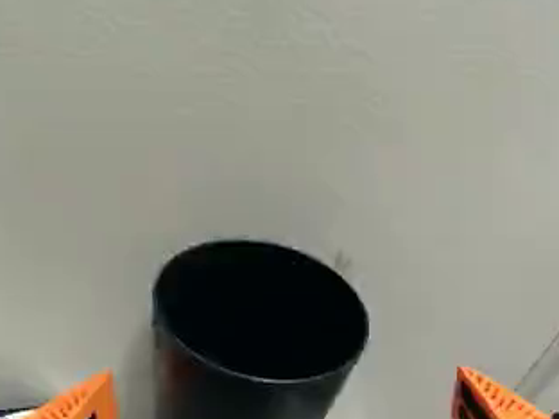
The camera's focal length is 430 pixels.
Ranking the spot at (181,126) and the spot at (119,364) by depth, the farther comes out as the spot at (119,364).
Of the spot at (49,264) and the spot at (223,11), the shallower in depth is the spot at (223,11).
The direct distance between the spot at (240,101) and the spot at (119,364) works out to 0.173 m.
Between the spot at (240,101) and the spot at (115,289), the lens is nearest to the spot at (240,101).
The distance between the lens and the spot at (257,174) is 0.204 m.
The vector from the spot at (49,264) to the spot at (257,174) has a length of 0.117 m.
